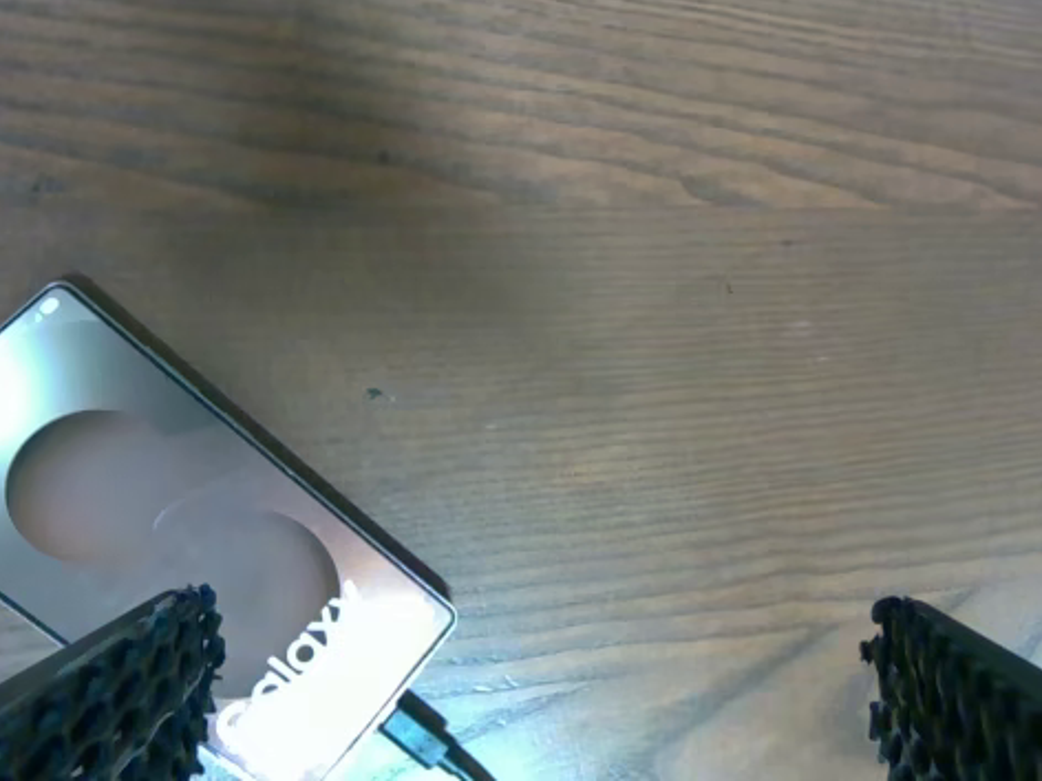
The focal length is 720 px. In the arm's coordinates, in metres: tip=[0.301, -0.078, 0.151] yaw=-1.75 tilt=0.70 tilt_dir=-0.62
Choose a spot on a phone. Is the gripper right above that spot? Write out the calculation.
Phone: pixel (67, 468)
Spot straight below the gripper: (401, 557)
Error right in the picture ≈ -0.098 m
Error up in the picture ≈ 0.026 m
Picture right, in the arm's axes = (cos(yaw), sin(yaw)) = (cos(-1.75), sin(-1.75)) = (-0.178, -0.984)
Picture up, in the arm's axes = (-sin(yaw), cos(yaw)) = (0.984, -0.178)
Move = error right × picture right + error up × picture up = -0.098 × (-0.178, -0.984) + 0.026 × (0.984, -0.178) = (0.043, 0.092) m
New position = tip + move = (0.301, -0.078) + (0.043, 0.092) = (0.344, 0.014) m
Distance to move = √(0.043² + 0.092²) = 0.102 m
Lined up (within 0.02 m)? 0.102 ≥ 0.02, so no
